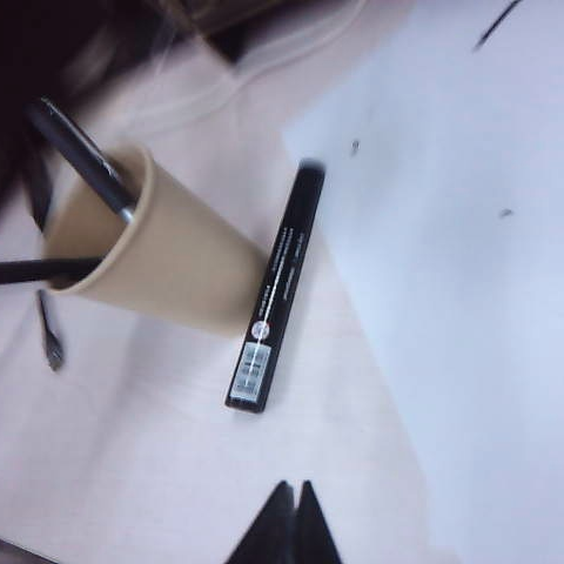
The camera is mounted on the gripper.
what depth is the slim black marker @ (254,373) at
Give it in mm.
approx. 250 mm
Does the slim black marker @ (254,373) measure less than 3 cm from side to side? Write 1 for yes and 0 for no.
1
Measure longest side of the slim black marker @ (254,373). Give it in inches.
approx. 5.4 in
